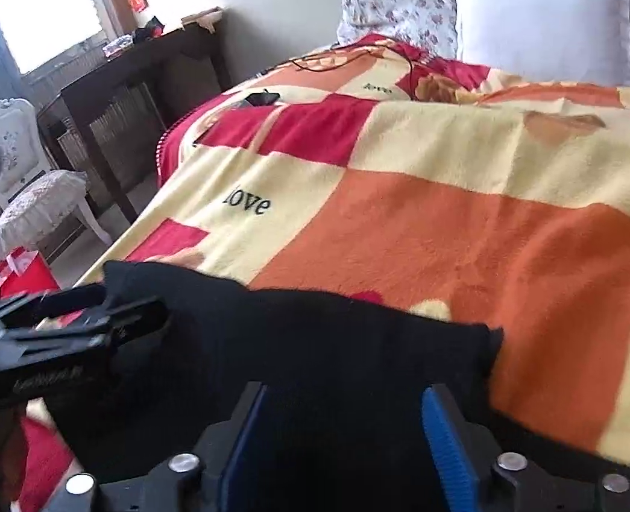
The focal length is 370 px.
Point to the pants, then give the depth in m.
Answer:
[337, 351], 0.158 m

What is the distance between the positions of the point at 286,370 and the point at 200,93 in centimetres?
219.9

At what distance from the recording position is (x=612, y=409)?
4.53 inches

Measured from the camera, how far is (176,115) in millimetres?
2284

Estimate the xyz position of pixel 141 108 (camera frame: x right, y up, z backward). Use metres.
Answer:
(-1.193, 1.031, -2.210)

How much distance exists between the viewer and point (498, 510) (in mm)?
56

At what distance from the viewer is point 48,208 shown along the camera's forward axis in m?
1.327

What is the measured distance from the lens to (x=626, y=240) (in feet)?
0.536

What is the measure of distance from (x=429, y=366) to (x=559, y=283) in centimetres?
9.0

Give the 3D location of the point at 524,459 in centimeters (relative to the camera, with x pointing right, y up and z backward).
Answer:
(4.8, -4.7, -6.7)

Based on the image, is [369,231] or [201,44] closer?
[369,231]

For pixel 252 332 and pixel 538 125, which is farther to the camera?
pixel 538 125

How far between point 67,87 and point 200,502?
64.58 inches

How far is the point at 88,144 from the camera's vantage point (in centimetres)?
132.1

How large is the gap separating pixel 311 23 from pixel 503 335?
156.8 centimetres

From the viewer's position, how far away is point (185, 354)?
0.183 metres

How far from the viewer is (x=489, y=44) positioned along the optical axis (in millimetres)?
583
